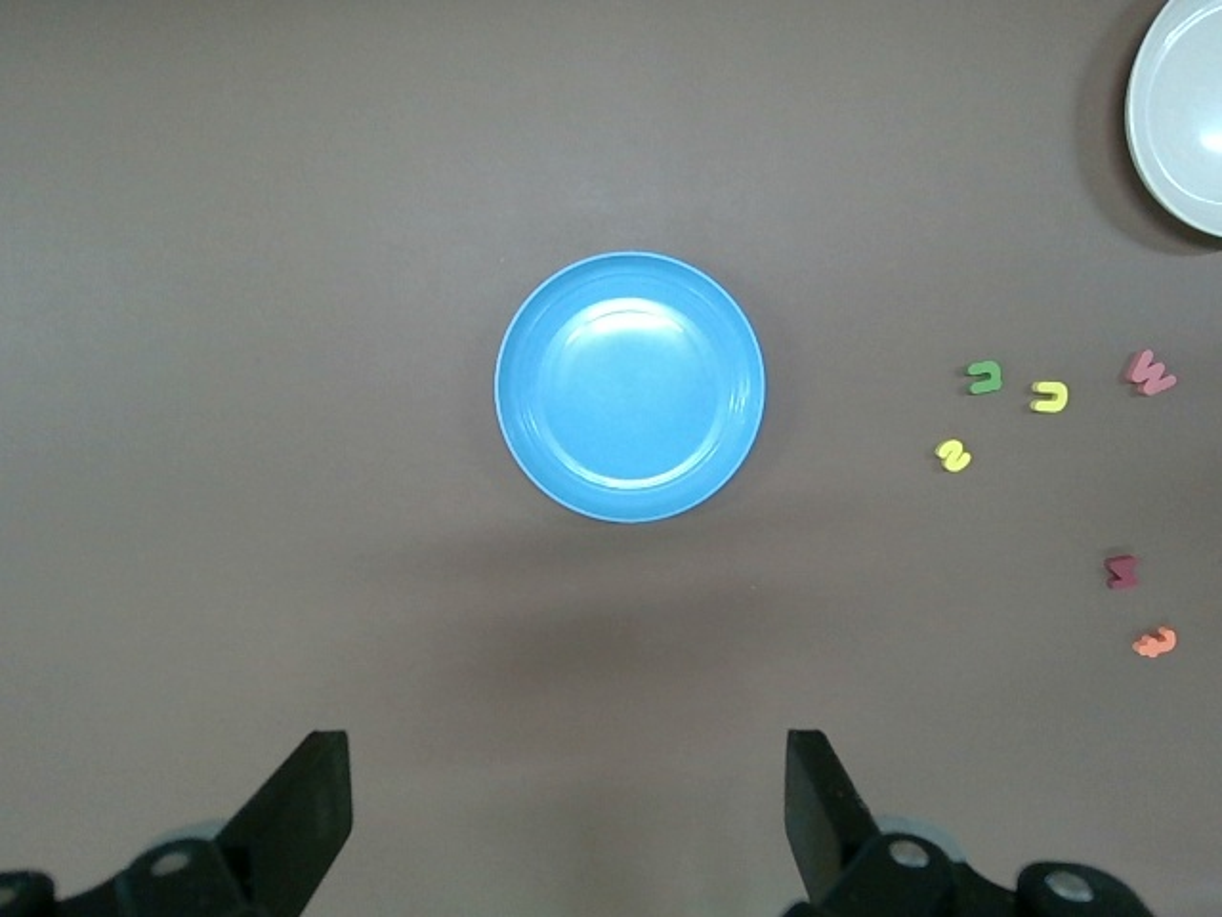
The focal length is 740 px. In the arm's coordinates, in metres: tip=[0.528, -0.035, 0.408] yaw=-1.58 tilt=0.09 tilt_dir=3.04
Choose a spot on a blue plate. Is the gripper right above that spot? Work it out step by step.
Blue plate: pixel (631, 388)
Spot straight below the gripper: (607, 455)
Offset right in the picture ≈ 0.018 m
Offset up in the picture ≈ 0.050 m
Picture right, in the arm's axes = (cos(yaw), sin(yaw)) = (cos(-1.58), sin(-1.58)) = (-0.009, -1.000)
Picture up, in the arm's axes = (-sin(yaw), cos(yaw)) = (1.000, -0.009)
Move = offset right × picture right + offset up × picture up = 0.018 × (-0.009, -1.000) + 0.050 × (1.000, -0.009) = (0.050, -0.018) m
Goal = tip + move = (0.528, -0.035) + (0.050, -0.018) = (0.578, -0.053) m
Distance to move = √(0.050² + (-0.018)²) = 0.053 m
Lined up (within 0.02 m)? 0.053 ≥ 0.02, so no
